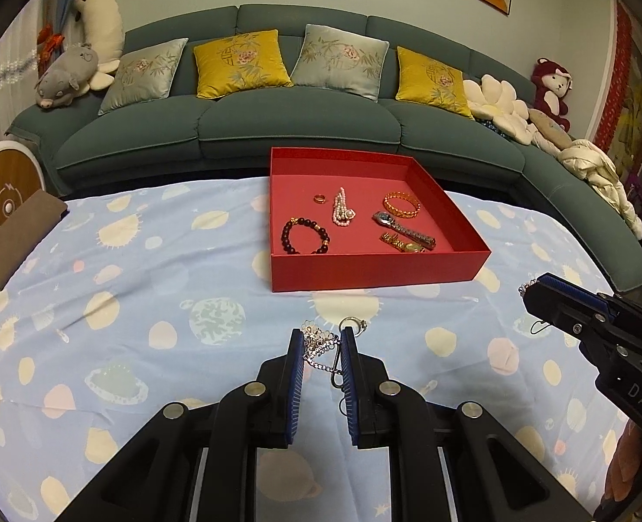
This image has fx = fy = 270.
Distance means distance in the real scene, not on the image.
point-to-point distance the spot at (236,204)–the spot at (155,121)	72.7 centimeters
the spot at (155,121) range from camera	71.9 centimeters
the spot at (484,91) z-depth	112.3 centimeters
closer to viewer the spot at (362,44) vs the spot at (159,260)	the spot at (159,260)
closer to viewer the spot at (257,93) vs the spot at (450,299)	the spot at (450,299)
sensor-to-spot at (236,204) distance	34.6 centimeters
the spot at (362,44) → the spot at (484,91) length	77.6 centimeters
